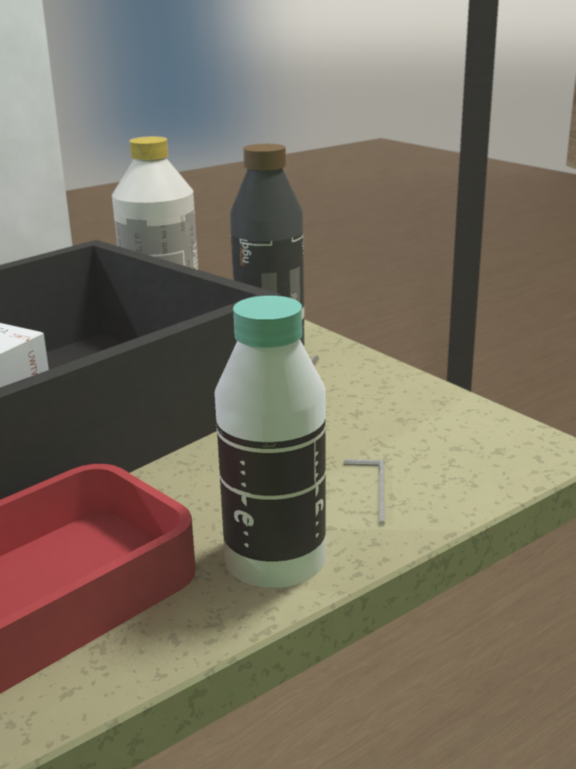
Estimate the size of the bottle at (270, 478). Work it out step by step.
True span ~ 13.7 cm
Endpoints: (269, 296), (271, 587)
Apparent span = sqrt((271 - 269)**2 + (587 - 296)**2) = 291 px
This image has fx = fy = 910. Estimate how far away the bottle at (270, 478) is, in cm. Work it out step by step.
Distance from the camera = focal length * true span / apparent span = 910 * 13.7 / 291 = 42.8 cm
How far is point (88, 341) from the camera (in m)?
0.713
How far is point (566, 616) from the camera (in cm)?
181.0
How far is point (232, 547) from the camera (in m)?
0.434
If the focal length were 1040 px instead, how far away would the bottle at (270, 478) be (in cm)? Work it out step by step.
Distance from the camera = focal length * true span / apparent span = 1040 * 13.7 / 291 = 49.0 cm
